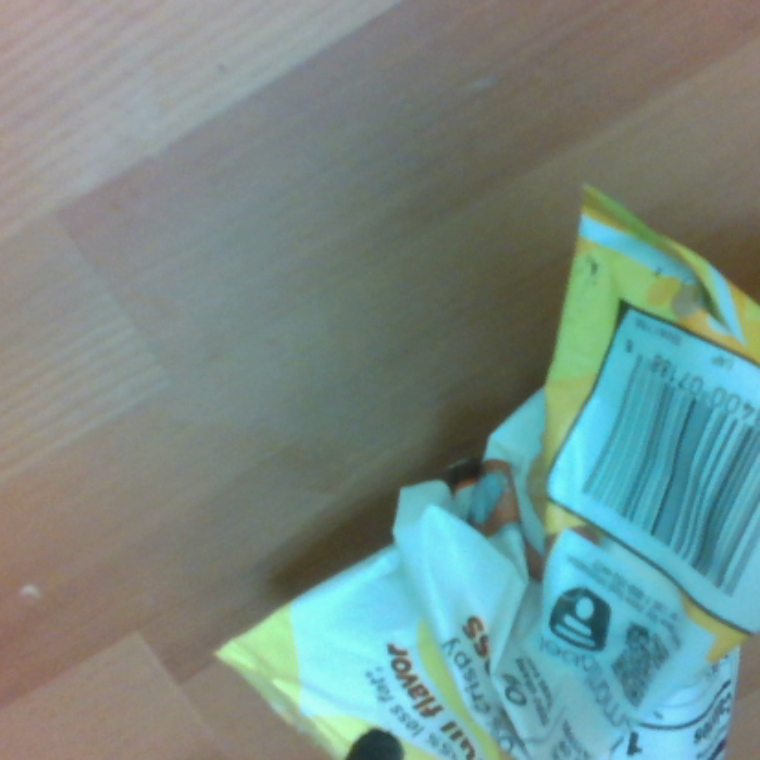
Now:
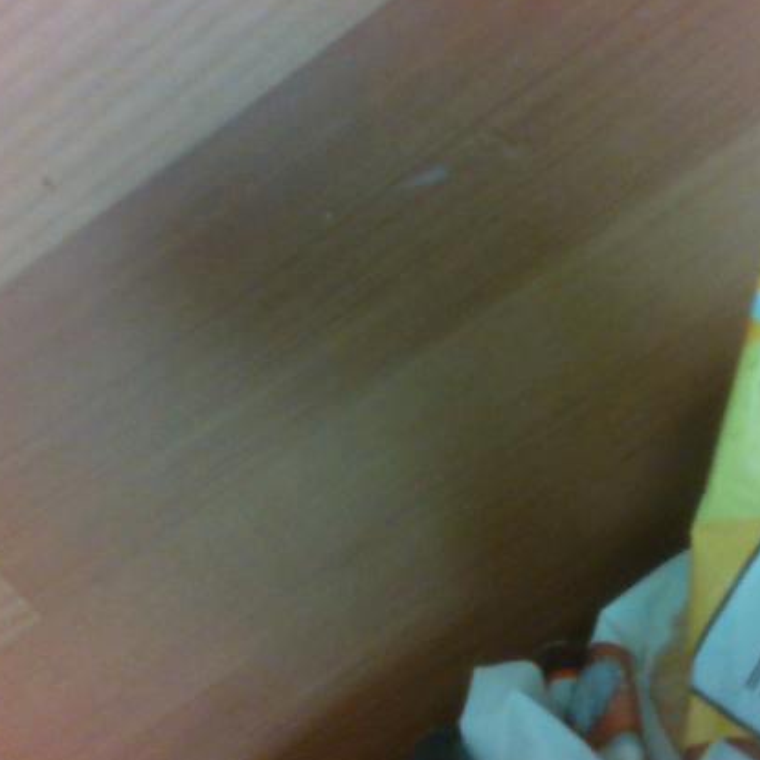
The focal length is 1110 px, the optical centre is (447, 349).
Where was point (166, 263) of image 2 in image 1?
[291, 129]
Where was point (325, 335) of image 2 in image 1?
[397, 191]
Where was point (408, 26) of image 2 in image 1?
out of view
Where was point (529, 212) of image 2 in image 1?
[548, 115]
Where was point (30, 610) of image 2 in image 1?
[167, 377]
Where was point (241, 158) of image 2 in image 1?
[351, 59]
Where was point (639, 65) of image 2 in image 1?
[632, 16]
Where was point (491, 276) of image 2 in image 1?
[517, 159]
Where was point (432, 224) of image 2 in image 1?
[479, 118]
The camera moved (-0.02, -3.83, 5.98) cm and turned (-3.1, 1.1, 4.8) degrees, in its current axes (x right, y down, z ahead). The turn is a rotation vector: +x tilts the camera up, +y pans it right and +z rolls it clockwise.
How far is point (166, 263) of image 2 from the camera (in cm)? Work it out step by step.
In image 1: (291, 129)
Lens distortion: small
Corrected for the turn = (291, 129) rotated by (3.1, -1.1, -4.8) degrees = (247, 80)
Shift in y = 80 - 263 = -183 px
Pixels from centre = 80 - 349 = -269 px
Depth = (focal length × move down - pixels from centre × move ahead) / shift = (1110 × (-3.83) - (-269) × 5.98) / (-183) = (-4251.3 - (-1608.62)) / (-183) = -2642.68 / (-183) = 14.4 cm
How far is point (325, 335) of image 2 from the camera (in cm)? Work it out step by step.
In image 1: (397, 191)
Lens distortion: small
Corrected for the turn = (397, 191) rotated by (3.1, -1.1, -4.8) degrees = (359, 135)
Shift in y = 135 - 335 = -200 px
Pixels from centre = 135 - 349 = -214 px
Depth = (focal length × move down - pixels from centre × move ahead) / shift = (1110 × (-3.83) - (-214) × 5.98) / (-200) = (-4251.3 - (-1279.72)) / (-200) = -2971.58 / (-200) = 14.9 cm
